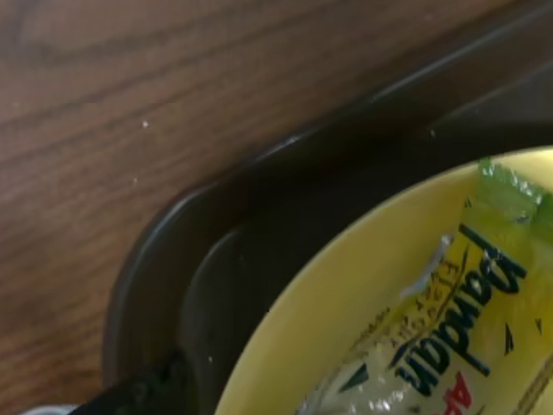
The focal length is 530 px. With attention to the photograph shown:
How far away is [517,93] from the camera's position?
150 millimetres

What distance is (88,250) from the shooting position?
19.1 cm

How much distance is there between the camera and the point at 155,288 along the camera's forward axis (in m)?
0.178

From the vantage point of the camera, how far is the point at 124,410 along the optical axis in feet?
0.272

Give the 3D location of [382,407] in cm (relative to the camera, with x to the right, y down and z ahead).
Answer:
(2.7, 5.0, 13.2)

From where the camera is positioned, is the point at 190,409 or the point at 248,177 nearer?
the point at 190,409

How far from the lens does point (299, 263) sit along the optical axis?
162 millimetres

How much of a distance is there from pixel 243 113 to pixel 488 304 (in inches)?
4.02

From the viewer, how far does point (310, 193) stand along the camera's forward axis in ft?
0.546

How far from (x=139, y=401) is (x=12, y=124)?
164 mm

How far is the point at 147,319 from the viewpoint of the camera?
0.579ft

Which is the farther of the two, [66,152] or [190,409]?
[66,152]

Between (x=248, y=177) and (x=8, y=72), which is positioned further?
(x=8, y=72)

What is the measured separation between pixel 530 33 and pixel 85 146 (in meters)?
0.157

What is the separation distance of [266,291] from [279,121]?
5.5 cm

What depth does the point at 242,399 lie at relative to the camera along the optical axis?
137mm

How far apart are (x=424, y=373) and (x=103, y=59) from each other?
0.530ft

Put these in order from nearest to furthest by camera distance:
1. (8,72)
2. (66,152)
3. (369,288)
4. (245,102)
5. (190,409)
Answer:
(190,409), (369,288), (245,102), (66,152), (8,72)

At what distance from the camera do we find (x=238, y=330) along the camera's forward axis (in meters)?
0.164

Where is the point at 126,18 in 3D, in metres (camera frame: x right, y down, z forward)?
(-0.056, -0.072, 0.213)

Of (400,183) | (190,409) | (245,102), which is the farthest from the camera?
(245,102)

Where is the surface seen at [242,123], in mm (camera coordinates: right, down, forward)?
(-11, -28, 182)

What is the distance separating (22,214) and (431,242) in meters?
0.147
